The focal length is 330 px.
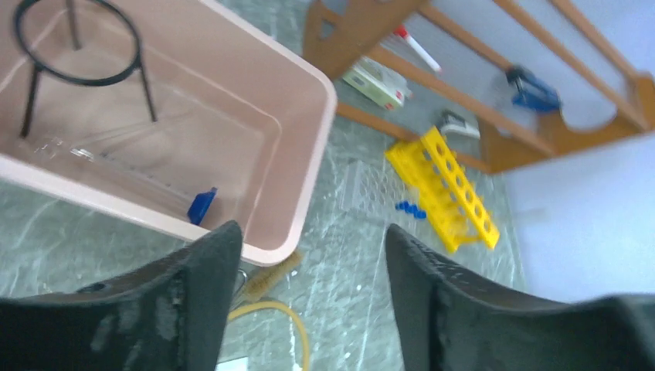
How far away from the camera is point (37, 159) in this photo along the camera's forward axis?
1.056 ft

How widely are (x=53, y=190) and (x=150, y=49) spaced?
8.73 inches

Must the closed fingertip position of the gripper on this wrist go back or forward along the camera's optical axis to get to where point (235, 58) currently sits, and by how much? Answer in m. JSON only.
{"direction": "forward", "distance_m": 0.209}

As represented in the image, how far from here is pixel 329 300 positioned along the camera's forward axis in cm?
47.2

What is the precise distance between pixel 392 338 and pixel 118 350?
52.1cm

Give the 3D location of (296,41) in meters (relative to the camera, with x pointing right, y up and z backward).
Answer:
(-0.048, 0.238, -0.542)

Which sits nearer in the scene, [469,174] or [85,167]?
[85,167]

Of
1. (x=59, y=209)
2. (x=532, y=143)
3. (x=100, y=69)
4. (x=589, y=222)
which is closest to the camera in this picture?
(x=59, y=209)

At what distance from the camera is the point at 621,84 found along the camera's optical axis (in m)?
0.549

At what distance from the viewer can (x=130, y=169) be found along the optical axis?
36.8 centimetres

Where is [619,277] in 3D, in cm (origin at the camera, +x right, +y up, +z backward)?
(58.8, -18.1, -66.3)

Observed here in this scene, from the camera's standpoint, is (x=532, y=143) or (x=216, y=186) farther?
(x=532, y=143)

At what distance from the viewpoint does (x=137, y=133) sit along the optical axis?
0.380 meters

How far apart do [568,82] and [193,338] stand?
2.935ft

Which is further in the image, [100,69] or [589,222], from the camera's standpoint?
[589,222]

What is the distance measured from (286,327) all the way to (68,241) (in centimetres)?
26.1

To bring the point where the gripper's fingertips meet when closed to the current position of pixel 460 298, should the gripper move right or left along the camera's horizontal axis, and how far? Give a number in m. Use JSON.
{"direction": "right", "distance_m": 0.033}

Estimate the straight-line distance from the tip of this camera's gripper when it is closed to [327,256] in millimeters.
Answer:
347

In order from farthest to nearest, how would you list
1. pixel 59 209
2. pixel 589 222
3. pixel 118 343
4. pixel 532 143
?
pixel 589 222, pixel 532 143, pixel 59 209, pixel 118 343

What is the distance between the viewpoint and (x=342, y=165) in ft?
1.769

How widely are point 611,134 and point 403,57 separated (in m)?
0.411

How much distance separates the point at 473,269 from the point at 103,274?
0.620 metres

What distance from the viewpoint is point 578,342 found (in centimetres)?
3.9

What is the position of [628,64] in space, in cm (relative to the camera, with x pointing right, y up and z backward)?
(48.2, 19.6, -52.7)

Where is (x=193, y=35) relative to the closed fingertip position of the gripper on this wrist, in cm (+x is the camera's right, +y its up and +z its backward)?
(-13.2, 17.4, -19.3)

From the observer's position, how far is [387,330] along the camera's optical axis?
0.516 m

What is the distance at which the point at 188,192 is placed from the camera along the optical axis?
396 mm
